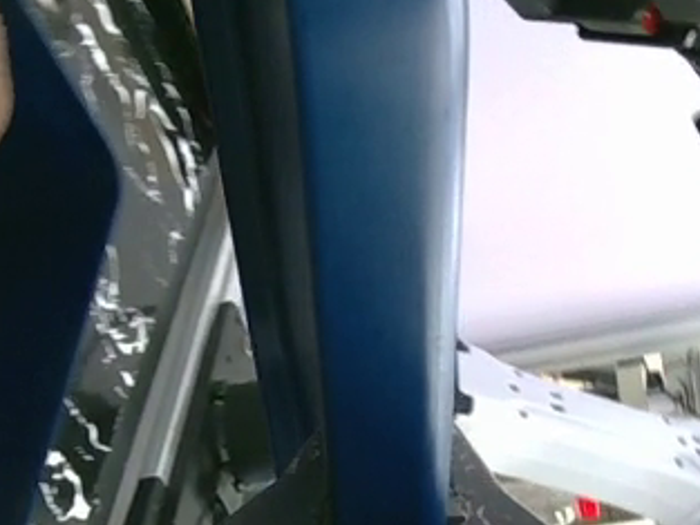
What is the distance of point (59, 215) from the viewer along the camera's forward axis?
36.2cm

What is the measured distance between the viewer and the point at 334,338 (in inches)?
2.80

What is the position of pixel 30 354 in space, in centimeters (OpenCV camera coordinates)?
(-11.1, 3.2, 30.9)

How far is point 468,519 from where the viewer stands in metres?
0.095

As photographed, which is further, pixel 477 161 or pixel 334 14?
pixel 477 161

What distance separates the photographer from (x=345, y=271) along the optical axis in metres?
0.069

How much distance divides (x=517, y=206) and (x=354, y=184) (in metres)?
0.763

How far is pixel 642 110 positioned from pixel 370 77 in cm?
74.5

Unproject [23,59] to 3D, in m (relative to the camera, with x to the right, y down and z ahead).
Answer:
(-0.119, -0.074, 0.334)

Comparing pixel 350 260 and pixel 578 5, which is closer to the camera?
pixel 350 260

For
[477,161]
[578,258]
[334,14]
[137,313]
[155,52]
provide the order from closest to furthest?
[334,14] < [137,313] < [155,52] < [477,161] < [578,258]

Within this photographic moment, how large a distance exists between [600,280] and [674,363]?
149mm

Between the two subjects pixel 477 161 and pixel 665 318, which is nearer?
pixel 477 161

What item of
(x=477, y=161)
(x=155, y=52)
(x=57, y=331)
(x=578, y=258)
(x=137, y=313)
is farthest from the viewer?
(x=578, y=258)

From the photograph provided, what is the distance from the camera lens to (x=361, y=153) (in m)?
0.064

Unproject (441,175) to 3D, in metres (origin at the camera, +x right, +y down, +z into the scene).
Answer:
(0.007, -0.007, 0.067)

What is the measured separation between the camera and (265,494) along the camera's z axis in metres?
0.103

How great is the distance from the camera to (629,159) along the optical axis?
779mm

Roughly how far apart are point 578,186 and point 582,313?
0.486 feet

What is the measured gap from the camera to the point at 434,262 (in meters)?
0.070

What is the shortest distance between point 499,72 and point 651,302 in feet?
0.977

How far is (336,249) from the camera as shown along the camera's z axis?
6.8 cm

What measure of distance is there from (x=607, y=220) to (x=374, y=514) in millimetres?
777
